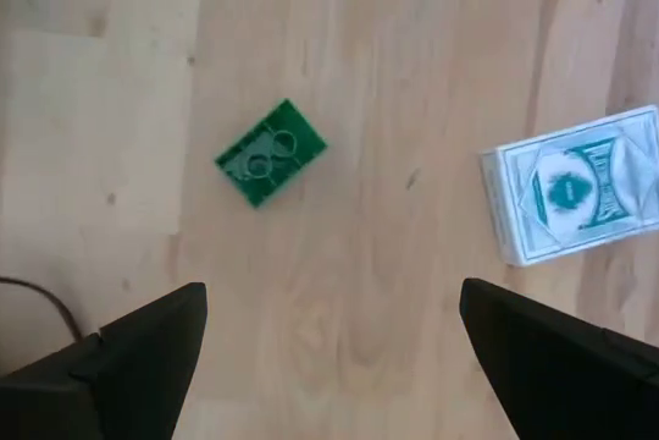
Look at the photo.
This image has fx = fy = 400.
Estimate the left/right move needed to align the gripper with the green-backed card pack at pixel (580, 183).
right 14.0 cm

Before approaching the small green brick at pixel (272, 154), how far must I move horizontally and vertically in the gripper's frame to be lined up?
left 2.2 cm, up 2.1 cm

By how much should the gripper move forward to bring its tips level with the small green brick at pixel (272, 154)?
9.7 cm

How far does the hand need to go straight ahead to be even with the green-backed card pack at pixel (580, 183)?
10.6 cm

